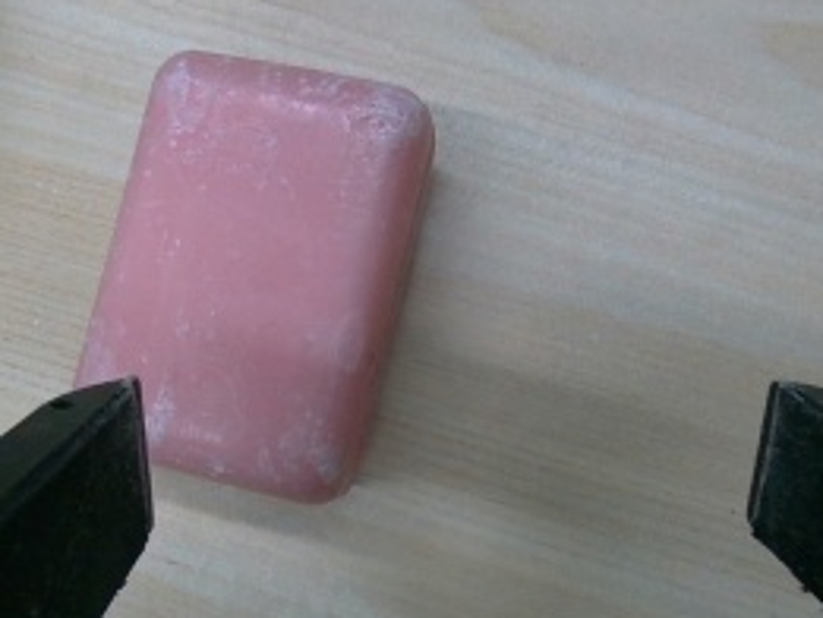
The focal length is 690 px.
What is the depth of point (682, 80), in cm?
14.2
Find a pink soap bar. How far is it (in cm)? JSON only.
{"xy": [266, 222], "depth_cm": 12.1}
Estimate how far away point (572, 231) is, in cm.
14.3
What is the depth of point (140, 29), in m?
0.159
